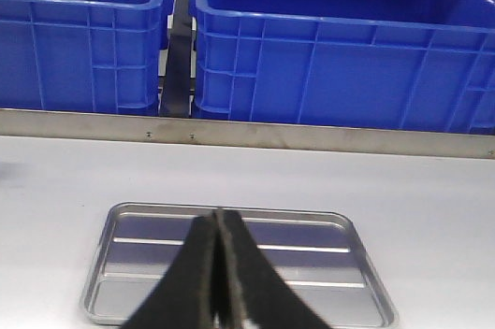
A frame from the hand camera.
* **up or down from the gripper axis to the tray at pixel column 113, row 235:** down
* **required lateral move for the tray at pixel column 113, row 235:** left
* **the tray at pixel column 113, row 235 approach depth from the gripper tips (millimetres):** 260
